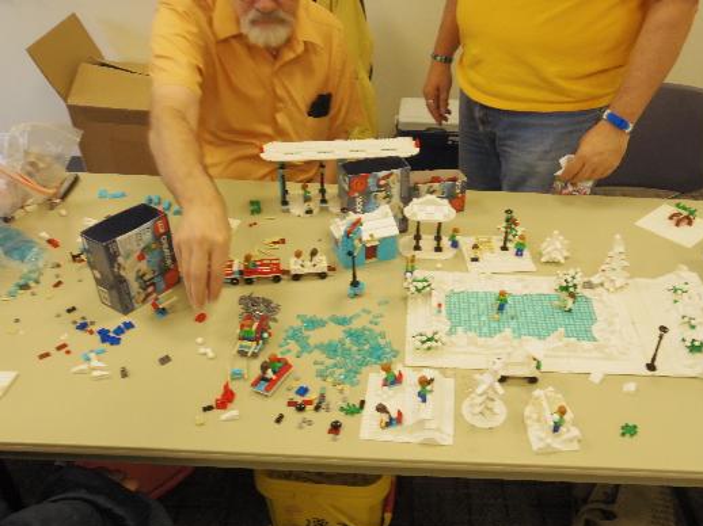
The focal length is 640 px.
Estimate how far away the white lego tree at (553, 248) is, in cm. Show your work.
Opposite edges: (555, 230), (554, 262)
True size ≈ 6.3 cm
Apparent size = √((555 - 554)² + (262 - 230)²) = 32 px
Depth = focal length × true size / apparent size = 640 × 6.3 / 32 = 126.0 cm
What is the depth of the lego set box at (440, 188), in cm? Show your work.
Opposite edges: (410, 189), (466, 189)
True size ≈ 11.9 cm
Apparent size = 466 - 410 = 56 px
Depth = focal length × true size / apparent size = 640 × 11.9 / 56 = 136.0 cm
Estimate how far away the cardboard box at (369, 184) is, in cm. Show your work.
Opposite edges: (337, 184), (409, 184)
True size ≈ 14.0 cm
Apparent size = 409 - 337 = 72 px
Depth = focal length × true size / apparent size = 640 × 14.0 / 72 = 124.4 cm
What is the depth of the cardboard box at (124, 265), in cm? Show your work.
Opposite edges: (115, 214), (146, 302)
True size ≈ 15.6 cm
Apparent size = √((146 - 115)² + (302 - 214)²) = 93 px
Depth = focal length × true size / apparent size = 640 × 15.6 / 93 = 107.4 cm
